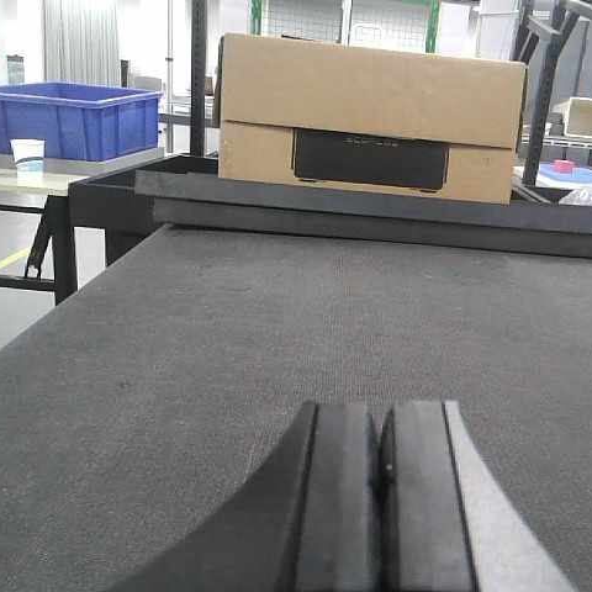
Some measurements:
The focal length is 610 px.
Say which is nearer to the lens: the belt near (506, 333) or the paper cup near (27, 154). the belt
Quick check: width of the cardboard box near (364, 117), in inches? 8.2 in
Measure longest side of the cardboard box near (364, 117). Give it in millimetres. 459 mm
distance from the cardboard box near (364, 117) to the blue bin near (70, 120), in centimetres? 84.5 cm
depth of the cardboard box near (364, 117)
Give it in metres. 0.913 m
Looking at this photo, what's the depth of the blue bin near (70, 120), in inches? 55.5 in
